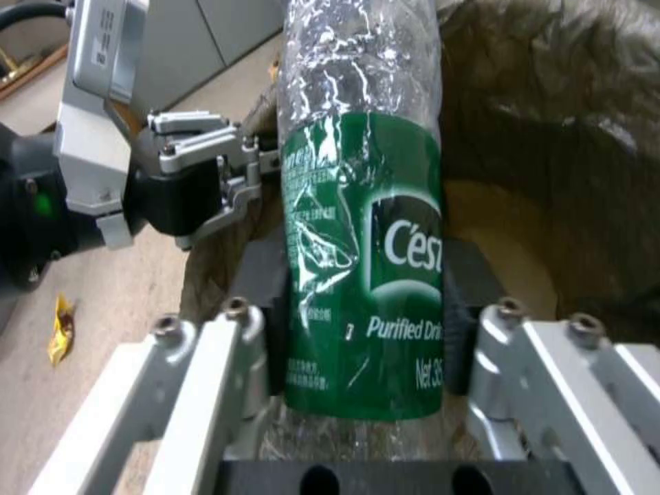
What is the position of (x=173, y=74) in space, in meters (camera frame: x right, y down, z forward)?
(-0.850, -0.710, 1.815)

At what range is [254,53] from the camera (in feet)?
6.199

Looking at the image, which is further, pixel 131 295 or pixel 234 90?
pixel 234 90

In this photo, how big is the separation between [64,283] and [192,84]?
1.004m

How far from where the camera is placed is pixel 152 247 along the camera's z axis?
1.166 metres

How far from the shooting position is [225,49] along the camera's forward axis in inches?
72.12

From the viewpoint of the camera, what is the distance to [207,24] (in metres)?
1.755

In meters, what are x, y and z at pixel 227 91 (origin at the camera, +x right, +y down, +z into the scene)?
(-0.541, -0.625, 1.771)

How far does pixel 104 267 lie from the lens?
1236 mm

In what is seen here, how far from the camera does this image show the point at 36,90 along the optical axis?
4.622ft

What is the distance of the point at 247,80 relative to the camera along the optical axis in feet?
5.632

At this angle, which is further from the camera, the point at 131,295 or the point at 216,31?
the point at 216,31

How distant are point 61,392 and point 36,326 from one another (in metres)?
0.433

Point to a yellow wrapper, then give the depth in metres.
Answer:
[60,329], 1.022 metres

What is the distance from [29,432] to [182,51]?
4.788 feet

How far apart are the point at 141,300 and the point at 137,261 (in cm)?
19.6

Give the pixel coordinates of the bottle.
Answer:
[365,275]
